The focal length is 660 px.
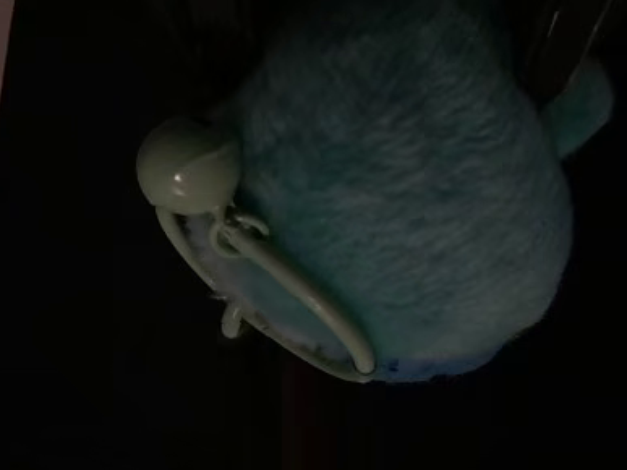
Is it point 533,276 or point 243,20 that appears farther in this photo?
point 533,276

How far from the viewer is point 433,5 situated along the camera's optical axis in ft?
0.264

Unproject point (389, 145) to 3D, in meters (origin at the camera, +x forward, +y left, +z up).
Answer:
(0.081, -0.010, 0.011)

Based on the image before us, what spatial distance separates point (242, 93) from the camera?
0.086 meters

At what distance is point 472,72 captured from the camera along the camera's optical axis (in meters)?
0.081

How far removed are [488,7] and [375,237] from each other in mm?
34

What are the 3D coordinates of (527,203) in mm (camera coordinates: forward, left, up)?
(93, -31, 5)

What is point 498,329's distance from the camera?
0.106m

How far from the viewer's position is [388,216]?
0.086m

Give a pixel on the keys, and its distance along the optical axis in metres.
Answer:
[404,209], 0.085 metres

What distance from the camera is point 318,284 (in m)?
0.095

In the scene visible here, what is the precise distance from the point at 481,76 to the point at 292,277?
0.037 metres

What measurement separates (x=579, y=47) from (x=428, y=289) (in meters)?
0.039

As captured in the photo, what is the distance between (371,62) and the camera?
0.080m

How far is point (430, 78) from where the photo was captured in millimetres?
80
